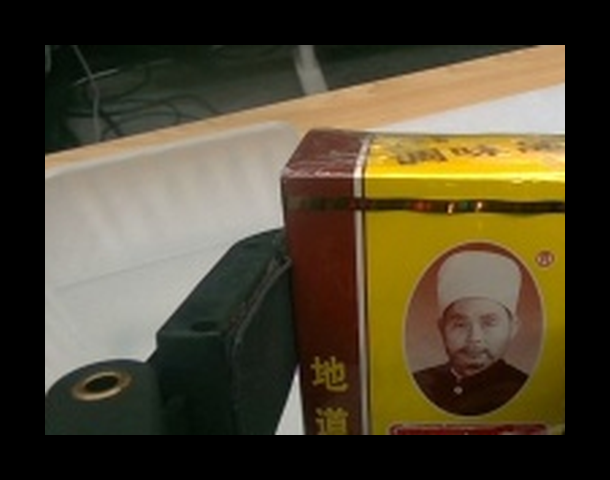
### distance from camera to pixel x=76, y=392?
The depth of pixel x=76, y=392 is 6.9 cm.

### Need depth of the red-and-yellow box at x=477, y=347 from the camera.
As far as I can tell, the red-and-yellow box at x=477, y=347 is 8.9 cm from the camera.

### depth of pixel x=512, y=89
The distance from the camera to pixel x=512, y=89 is 44.7 cm.

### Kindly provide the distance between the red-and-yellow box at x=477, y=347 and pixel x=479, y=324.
The estimated distance from pixel x=479, y=324 to the red-and-yellow box at x=477, y=347 is 0.4 cm.

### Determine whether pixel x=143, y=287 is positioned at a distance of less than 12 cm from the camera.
no

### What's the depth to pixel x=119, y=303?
Along the camera's viewing axis, pixel x=119, y=303 is 27.8 cm out.

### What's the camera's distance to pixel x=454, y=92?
Pixel x=454, y=92 appears at a camera distance of 45.7 cm.

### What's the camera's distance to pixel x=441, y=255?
Looking through the camera, pixel x=441, y=255 is about 8.4 cm away.

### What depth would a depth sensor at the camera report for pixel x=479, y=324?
Relative to the camera, pixel x=479, y=324 sits at a depth of 8.7 cm.

